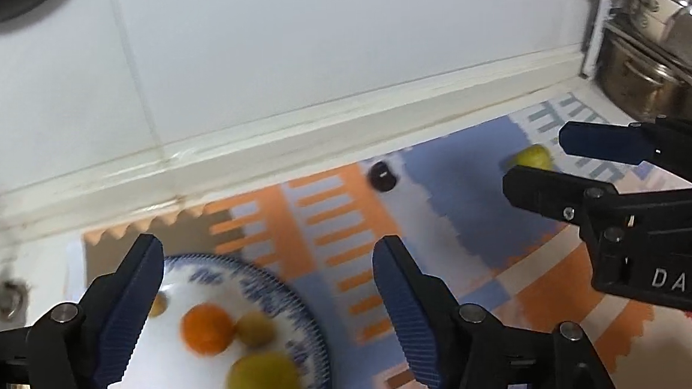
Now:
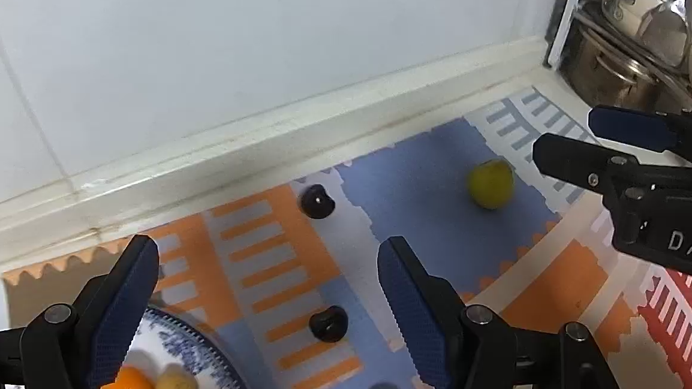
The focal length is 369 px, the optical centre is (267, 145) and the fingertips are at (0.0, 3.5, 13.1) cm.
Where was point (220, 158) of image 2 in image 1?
[298, 137]
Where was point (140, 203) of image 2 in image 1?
[223, 174]
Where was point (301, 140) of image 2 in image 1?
[369, 127]
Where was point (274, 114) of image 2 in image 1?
[346, 102]
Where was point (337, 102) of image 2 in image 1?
[398, 95]
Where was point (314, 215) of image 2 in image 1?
[379, 189]
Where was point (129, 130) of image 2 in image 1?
[222, 105]
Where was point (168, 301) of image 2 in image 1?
[248, 257]
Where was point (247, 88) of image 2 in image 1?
[325, 76]
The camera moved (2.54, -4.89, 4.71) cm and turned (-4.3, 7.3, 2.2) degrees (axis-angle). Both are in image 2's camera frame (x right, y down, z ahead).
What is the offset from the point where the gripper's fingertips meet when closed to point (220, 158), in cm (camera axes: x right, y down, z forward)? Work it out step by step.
In image 1: (298, 137)
Lens distortion: small
Corrected for the turn = (298, 137) rotated by (4.3, -7.3, -2.2) degrees = (250, 109)
Shift in y = 109 - 158 = -49 px
Pixels from centre = 109 - 145 = -36 px
Depth = (focal length * move down - pixels from centre * move ahead) / shift = (369 * (-4.89) - (-36) * 4.71) / (-49) = (-1804.41 - (-169.56)) / (-49) = -1634.85 / (-49) = 33.4 cm
Right of the camera = (x - centre x) * depth / focal length = (220 - 267) * 33.4 / 369 = -4.3 cm
Down from the camera = (y - centre y) * depth / focal length = (158 - 145) * 33.4 / 369 = 1.2 cm
From the fingertips = (right, down, depth) - fingertips = (-4.3, 1.2, 33.4) - (0.0, 3.5, 13.1) = (-4.3, -2.3, 20.3) cm
Is that point where the fingertips would close? no
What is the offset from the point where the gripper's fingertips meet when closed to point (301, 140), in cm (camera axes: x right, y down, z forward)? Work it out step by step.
In image 1: (369, 127)
Lens distortion: small
Corrected for the turn = (369, 127) rotated by (4.3, -7.3, -2.2) degrees = (319, 97)
Shift in y = 97 - 140 = -43 px
Pixels from centre = 97 - 145 = -48 px
Depth = (focal length * move down - pixels from centre * move ahead) / shift = (369 * (-4.89) - (-48) * 4.71) / (-43) = (-1804.41 - (-226.08)) / (-43) = -1578.33 / (-43) = 36.7 cm
Right of the camera = (x - centre x) * depth / focal length = (301 - 267) * 36.7 / 369 = 3.4 cm
Down from the camera = (y - centre y) * depth / focal length = (140 - 145) * 36.7 / 369 = -0.5 cm
From the fingertips = (right, down, depth) - fingertips = (3.4, -0.5, 36.7) - (0.0, 3.5, 13.1) = (3.4, -4.0, 23.6) cm
Is that point where the fingertips would close? no
